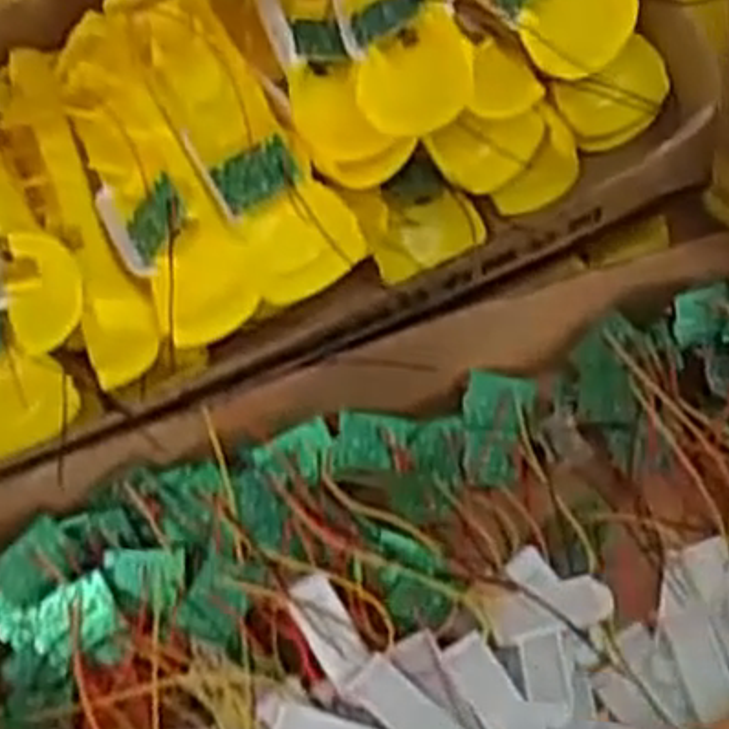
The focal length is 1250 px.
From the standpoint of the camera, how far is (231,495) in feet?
1.744

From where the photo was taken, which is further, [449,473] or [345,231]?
[449,473]

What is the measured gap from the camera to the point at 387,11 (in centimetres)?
52.9

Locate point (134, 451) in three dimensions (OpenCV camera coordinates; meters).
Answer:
(-0.096, 0.036, 0.528)

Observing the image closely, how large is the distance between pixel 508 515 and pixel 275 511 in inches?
4.53

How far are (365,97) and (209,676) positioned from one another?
0.813 feet

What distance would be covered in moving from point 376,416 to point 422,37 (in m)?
0.172

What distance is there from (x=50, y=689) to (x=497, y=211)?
0.955 ft

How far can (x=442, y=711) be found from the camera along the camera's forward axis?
51.4cm

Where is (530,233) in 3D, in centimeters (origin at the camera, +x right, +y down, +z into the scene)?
(7.3, -5.7, 54.4)

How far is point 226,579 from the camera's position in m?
0.531

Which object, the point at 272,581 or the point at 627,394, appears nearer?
the point at 272,581

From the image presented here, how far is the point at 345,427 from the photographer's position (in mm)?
575

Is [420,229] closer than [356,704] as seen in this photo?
No

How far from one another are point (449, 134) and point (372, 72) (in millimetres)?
45

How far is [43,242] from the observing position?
19.36 inches

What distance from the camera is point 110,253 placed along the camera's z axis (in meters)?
0.526

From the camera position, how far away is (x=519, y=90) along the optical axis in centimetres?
55.4

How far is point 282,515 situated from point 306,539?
1.5cm

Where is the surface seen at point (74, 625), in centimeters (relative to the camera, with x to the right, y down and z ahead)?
(-12.0, 10.8, 52.7)

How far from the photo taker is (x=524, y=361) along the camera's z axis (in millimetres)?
594
